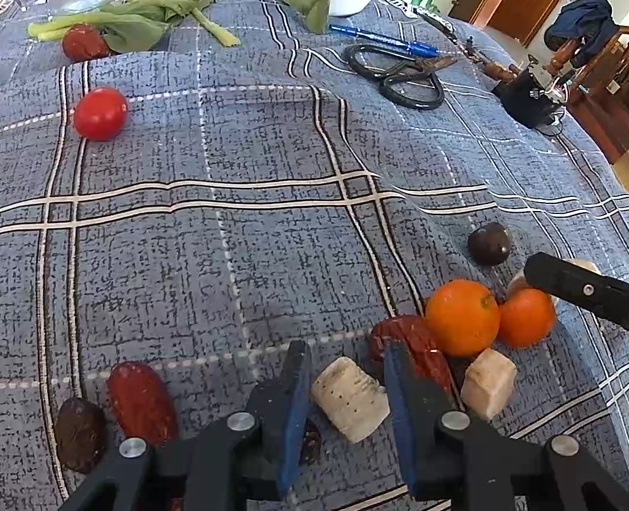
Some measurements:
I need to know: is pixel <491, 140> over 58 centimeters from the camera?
no
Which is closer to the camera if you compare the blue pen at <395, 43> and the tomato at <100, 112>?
the tomato
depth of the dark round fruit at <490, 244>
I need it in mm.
188 millimeters
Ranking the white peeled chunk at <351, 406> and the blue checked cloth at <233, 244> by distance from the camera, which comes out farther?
the blue checked cloth
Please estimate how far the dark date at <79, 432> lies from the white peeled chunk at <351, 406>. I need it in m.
0.094 meters
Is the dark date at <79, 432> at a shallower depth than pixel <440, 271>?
yes
